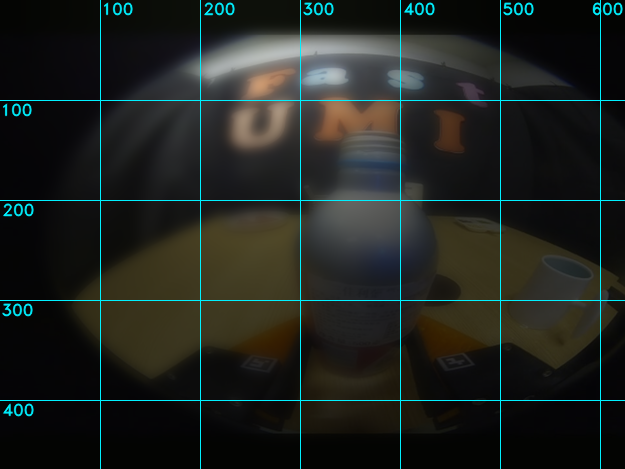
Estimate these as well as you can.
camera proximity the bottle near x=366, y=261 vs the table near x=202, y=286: the bottle
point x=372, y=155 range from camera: 78 mm
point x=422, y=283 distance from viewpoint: 77 mm
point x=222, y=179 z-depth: 830 mm
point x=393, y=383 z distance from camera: 108 mm
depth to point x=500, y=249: 317 mm
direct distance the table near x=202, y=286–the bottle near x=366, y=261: 281 mm
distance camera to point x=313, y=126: 679 mm
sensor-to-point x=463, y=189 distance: 607 mm
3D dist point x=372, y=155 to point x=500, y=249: 442 mm
